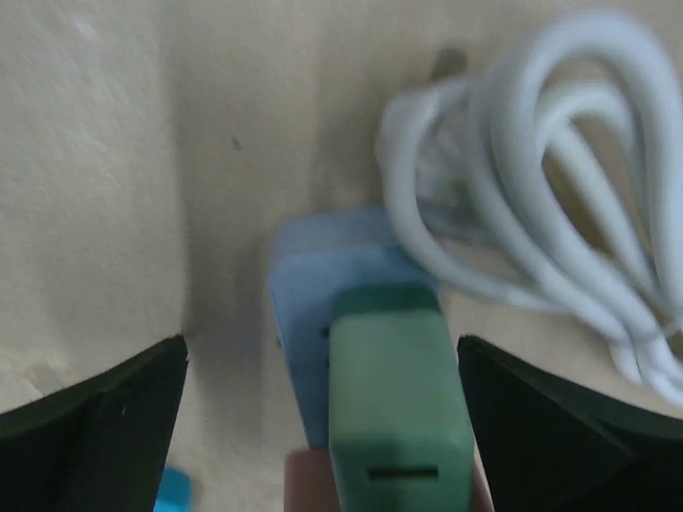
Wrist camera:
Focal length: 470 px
[INFO] tabletop pixel: 28,160
[INFO] the light-blue block @ 316,277 depth: 11.6 cm
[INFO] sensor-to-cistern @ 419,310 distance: Not visible
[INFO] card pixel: Not in this picture
